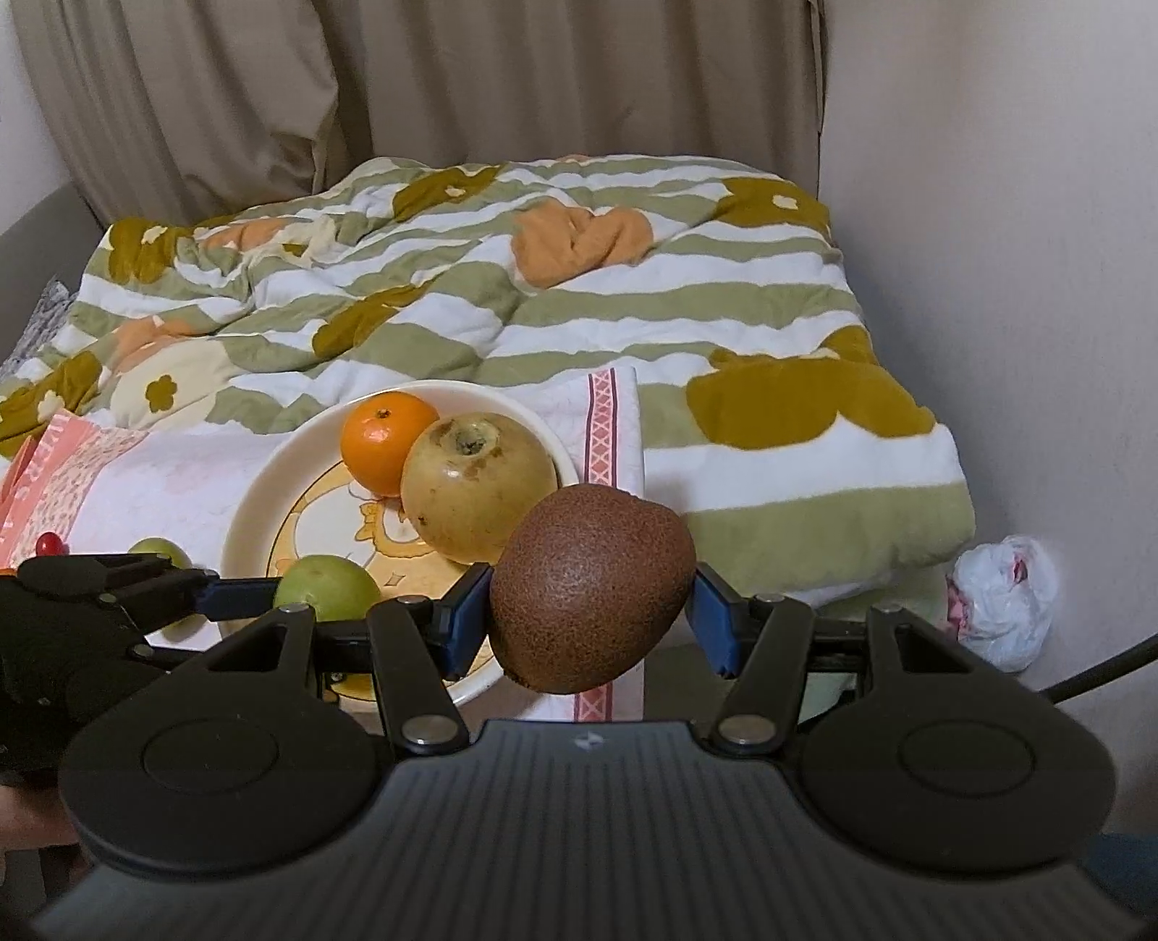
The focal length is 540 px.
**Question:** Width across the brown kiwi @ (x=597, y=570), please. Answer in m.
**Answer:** 0.043 m

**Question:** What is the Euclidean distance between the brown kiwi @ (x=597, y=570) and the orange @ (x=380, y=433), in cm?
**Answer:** 18.7 cm

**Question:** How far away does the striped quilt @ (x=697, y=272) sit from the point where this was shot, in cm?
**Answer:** 72.5 cm

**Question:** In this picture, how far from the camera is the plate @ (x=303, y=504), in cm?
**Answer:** 29.3 cm

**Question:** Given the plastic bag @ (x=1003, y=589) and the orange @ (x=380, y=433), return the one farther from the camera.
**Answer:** the plastic bag

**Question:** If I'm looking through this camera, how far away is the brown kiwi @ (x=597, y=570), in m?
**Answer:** 0.118 m

